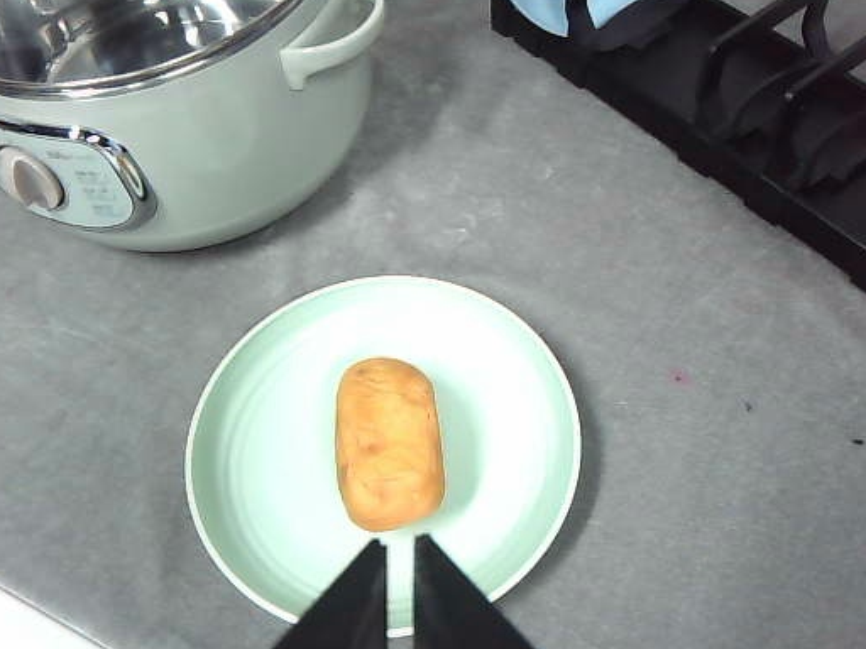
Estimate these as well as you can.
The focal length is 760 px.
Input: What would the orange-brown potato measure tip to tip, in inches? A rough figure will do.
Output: Around 3 inches.
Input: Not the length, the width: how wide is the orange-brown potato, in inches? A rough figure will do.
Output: Around 2 inches.
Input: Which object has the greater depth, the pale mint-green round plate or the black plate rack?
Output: The black plate rack.
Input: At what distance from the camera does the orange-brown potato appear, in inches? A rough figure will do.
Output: Around 14 inches.
